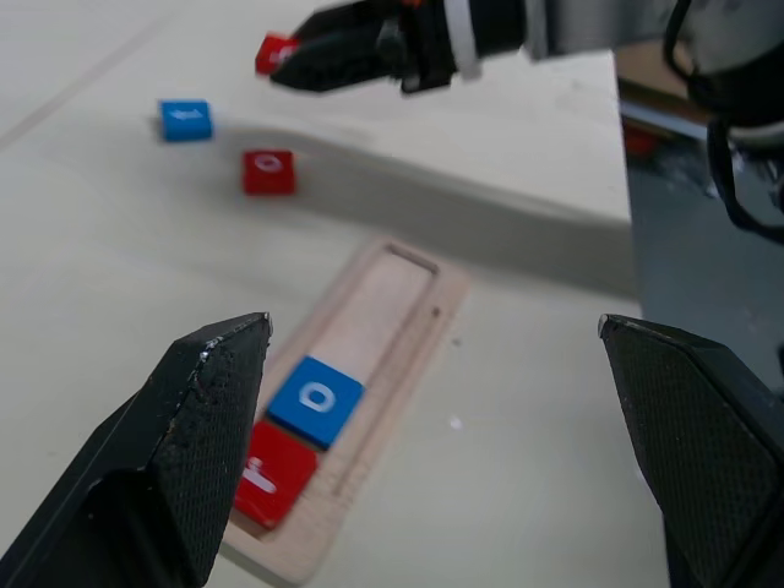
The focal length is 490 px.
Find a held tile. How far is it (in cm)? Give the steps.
Pixel: (275, 53)
Opposite edges: (255, 67), (287, 35)
Size in the image = √((287 − 255)² + (67 − 35)²) = 45 px
Actual size ≈ 2.7 cm
Depth = focal length × actual size ÷ size in the image = 490 × 2.7 ÷ 45 = 29.4 cm
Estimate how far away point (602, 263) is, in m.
0.296
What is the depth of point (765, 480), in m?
0.060
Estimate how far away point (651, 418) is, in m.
0.085
